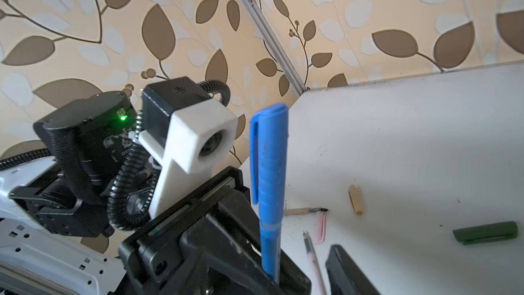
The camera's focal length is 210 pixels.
Of the left or right border of the picture, which does the stubby tan cap near column 356, row 200 sit nearer to?
right
Viewing this photo on a small screen that starts at the top and scrolls down, which of the pale pink pen near column 312, row 257 or the tan pen near column 304, row 211 comes into view last?
the pale pink pen
After a horizontal flip of this photo, the pale pink pen near column 312, row 257 would be on which side of the gripper: right or left?
left
Where should a robot be, right or left of the stubby tan cap near column 356, row 200, to push it away from the side edge of the picture it's nearest?
right
